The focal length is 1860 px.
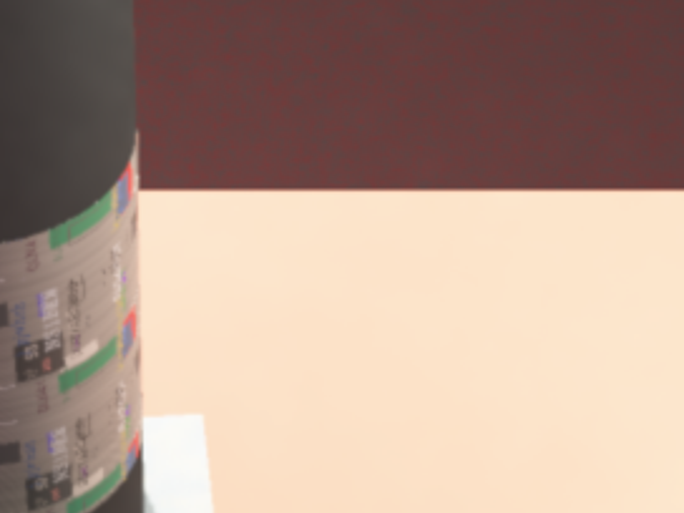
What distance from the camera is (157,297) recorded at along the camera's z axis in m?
0.670

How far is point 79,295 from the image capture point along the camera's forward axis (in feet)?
1.595

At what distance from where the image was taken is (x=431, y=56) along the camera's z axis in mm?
2009

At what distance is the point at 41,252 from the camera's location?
467 millimetres

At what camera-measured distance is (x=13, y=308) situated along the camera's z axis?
0.475 meters
